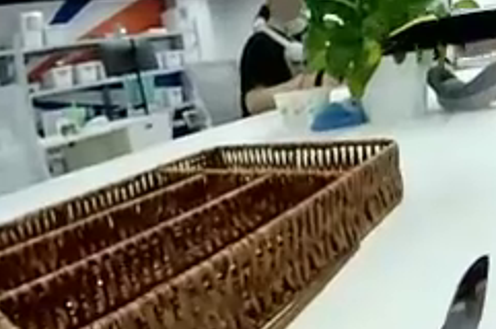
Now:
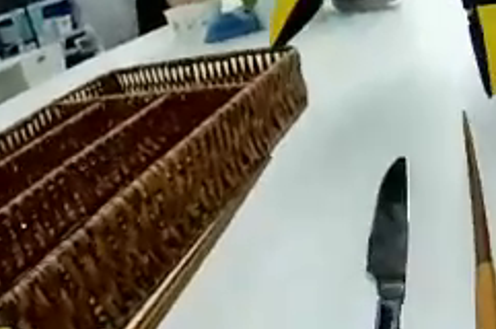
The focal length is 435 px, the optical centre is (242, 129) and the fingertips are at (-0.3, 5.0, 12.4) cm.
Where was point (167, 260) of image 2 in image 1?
[244, 328]
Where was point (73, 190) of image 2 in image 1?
[164, 252]
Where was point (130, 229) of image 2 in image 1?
[214, 294]
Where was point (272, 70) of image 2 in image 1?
[371, 162]
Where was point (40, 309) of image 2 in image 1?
out of view
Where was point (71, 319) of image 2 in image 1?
out of view
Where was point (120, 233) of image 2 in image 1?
[204, 296]
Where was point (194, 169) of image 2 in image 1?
[283, 249]
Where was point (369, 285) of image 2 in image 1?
out of view
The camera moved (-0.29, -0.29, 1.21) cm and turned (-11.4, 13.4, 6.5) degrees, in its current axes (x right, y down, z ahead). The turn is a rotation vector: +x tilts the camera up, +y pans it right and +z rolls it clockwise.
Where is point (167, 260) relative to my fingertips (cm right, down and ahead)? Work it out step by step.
In image 1: (244, 328)
Lens distortion: too large to triangulate
Depth by eye ~ 21.0 cm
Right of the camera ~ -3.8 cm
Down from the camera ~ 6.6 cm
Offset = (right, down, depth) - fingertips = (-3.8, 6.6, 21.0) - (-0.3, 5.0, 12.4) = (-3.5, 1.6, 8.6) cm
Between the fingers? no
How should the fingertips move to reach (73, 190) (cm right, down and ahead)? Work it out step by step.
In image 1: (164, 252)
Lens distortion: too large to triangulate
Depth by eye ~ 26.0 cm
Right of the camera ~ -10.8 cm
Down from the camera ~ 3.9 cm
Offset = (right, down, depth) - fingertips = (-10.8, 3.9, 26.0) - (-0.3, 5.0, 12.4) = (-10.5, -1.1, 13.6) cm
Between the fingers? no
